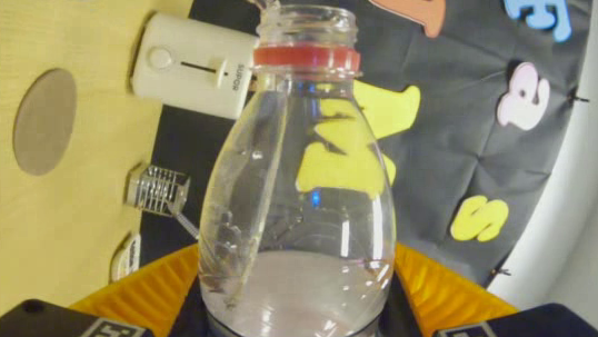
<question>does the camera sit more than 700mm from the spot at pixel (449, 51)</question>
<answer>Yes.</answer>
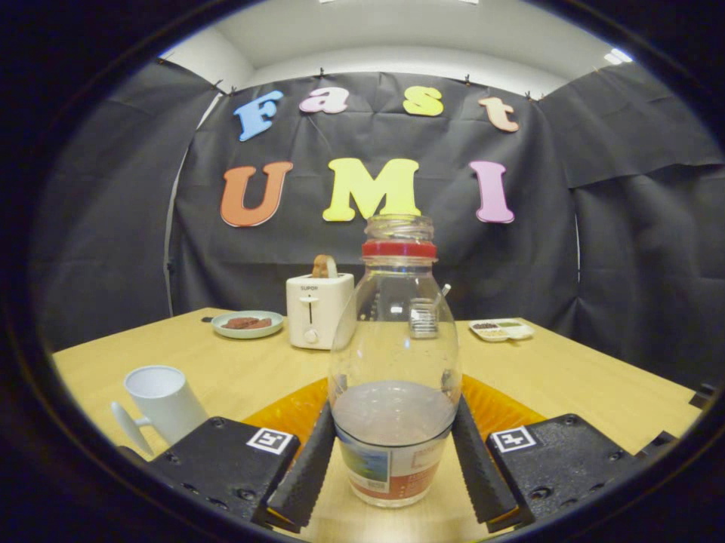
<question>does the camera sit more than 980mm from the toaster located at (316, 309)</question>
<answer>No.</answer>
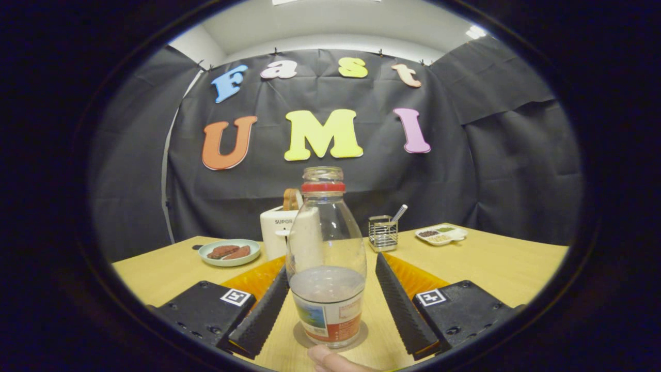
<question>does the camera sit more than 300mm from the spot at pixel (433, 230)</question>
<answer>Yes.</answer>
